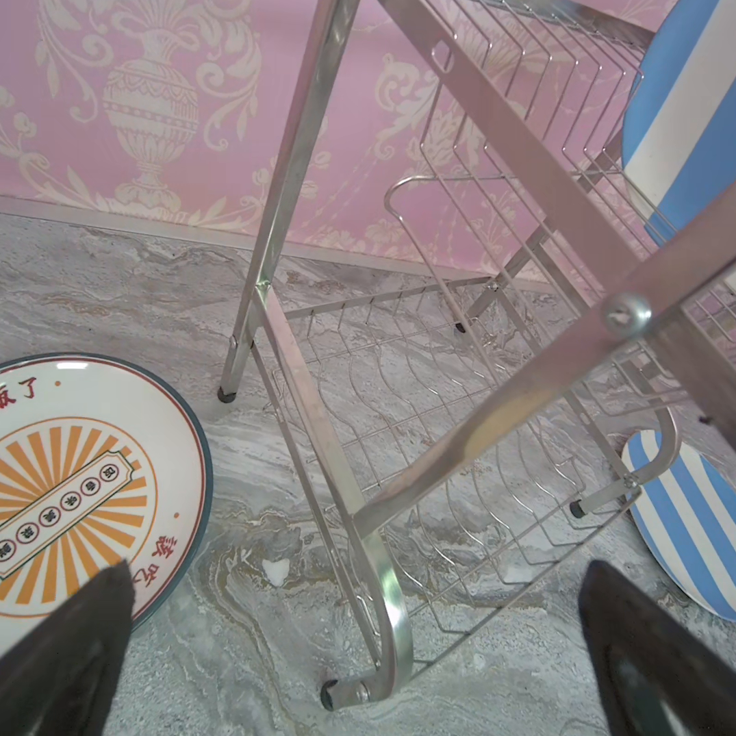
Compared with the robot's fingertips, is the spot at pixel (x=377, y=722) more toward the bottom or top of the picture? bottom
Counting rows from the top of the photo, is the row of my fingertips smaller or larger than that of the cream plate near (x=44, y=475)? larger
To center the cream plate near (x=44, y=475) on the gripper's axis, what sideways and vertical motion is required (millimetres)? left by 218 mm / down by 146 mm
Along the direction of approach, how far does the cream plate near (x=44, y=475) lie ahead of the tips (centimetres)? 18.1 cm
